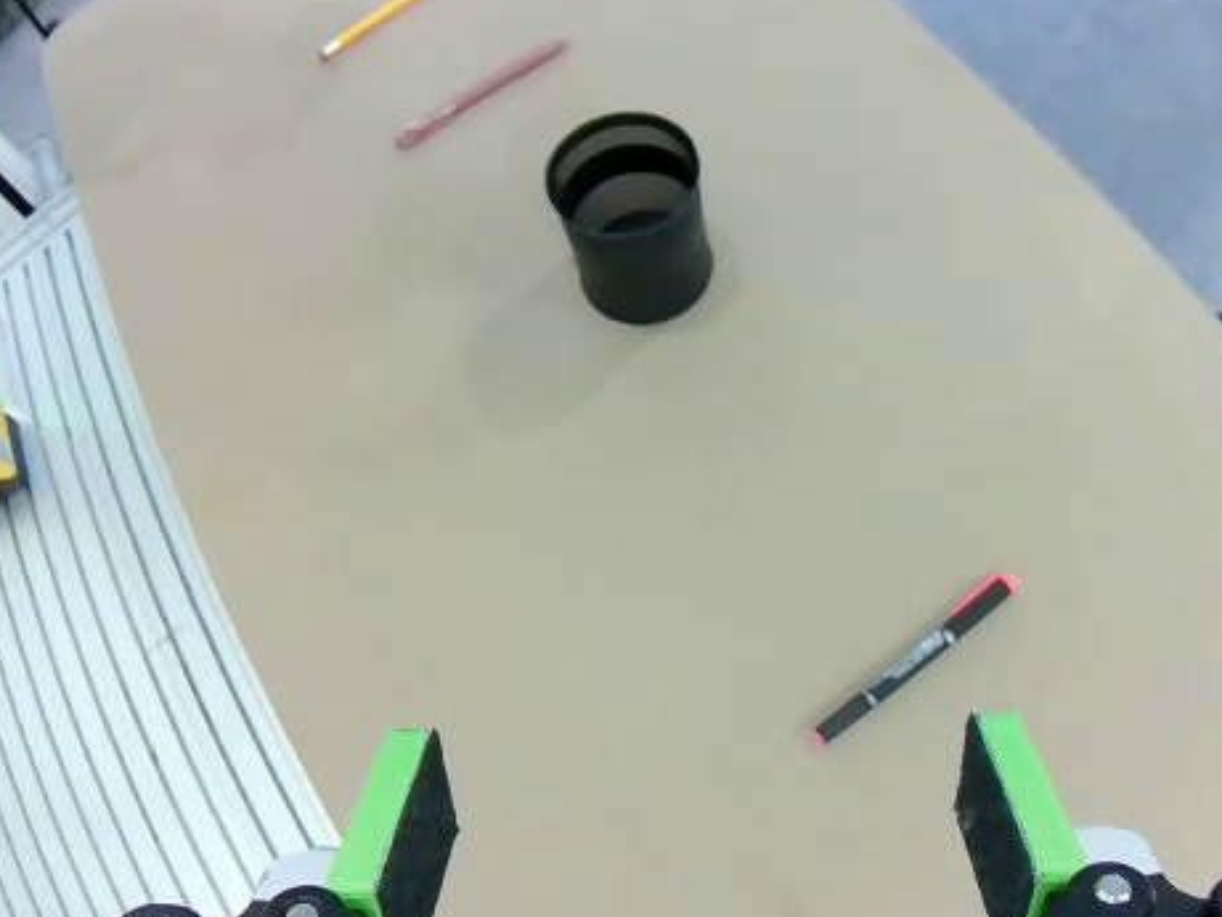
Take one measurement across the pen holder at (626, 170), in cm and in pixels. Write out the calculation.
Actual span: about 12.1 cm
Edge pixels: (614, 114), (643, 321)
Span in pixels = sqrt((643 - 614)^2 + (321 - 114)^2) = 209 px
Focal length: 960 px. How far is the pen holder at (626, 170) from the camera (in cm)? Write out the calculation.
Distance = focal length * actual span / span in pixels = 960 * 12.1 / 209 = 55.6 cm
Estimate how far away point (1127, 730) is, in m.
0.467
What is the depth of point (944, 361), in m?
0.545
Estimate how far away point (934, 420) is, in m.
0.535
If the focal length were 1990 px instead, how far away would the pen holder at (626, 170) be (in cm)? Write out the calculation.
Distance = focal length * actual span / span in pixels = 1990 * 12.1 / 209 = 115.2 cm
